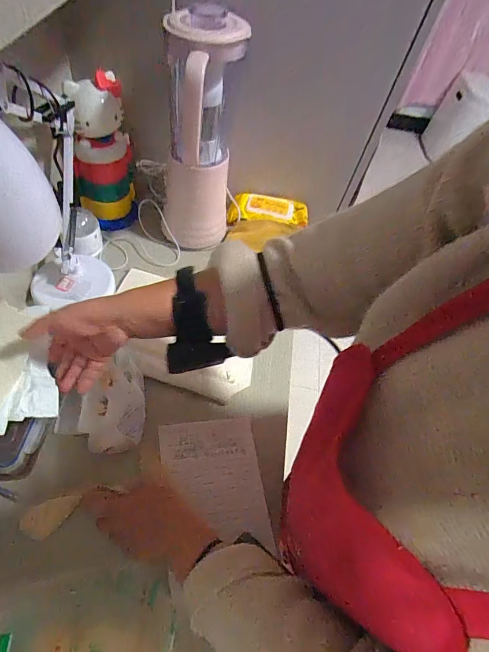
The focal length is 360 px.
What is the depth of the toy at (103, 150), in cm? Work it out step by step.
Opposite edges: (96, 71), (115, 230)
Physical size ≈ 30.2 cm
Apparent size = √((115 - 96)² + (230 - 71)²) = 160 px
Distance = focal length · physical size / apparent size = 360 · 30.2 / 160 = 68.0 cm
